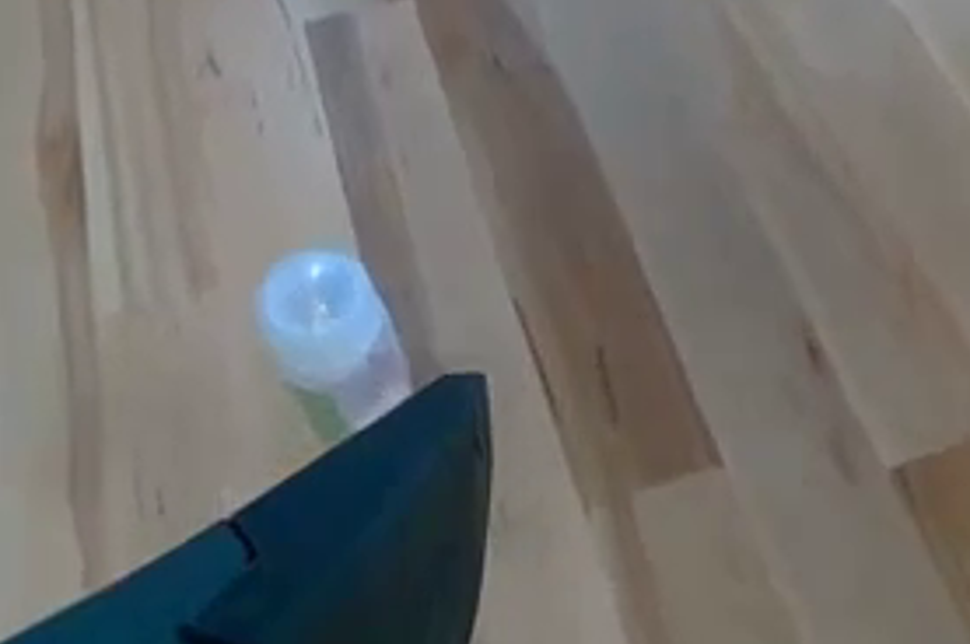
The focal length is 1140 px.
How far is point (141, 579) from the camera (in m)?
0.07
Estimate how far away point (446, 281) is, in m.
0.38
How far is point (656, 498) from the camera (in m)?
0.33
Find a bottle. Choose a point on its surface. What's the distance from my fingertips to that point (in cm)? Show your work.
Where the fingertips would meet: at (763, 416), depth ≈ 10.9 cm
Bottle: at (320, 309), depth ≈ 30.4 cm
Forward = object depth - fingertip depth = 30.4 - 10.9 = 19.5 cm
Right of the fingertips ≈ -10.0 cm
Down from the fingertips ≈ 0.5 cm
Total distance = √(forward² + right² + down²) = √(19.5² + (-10.0)² + 0.5²) = 21.9 cm
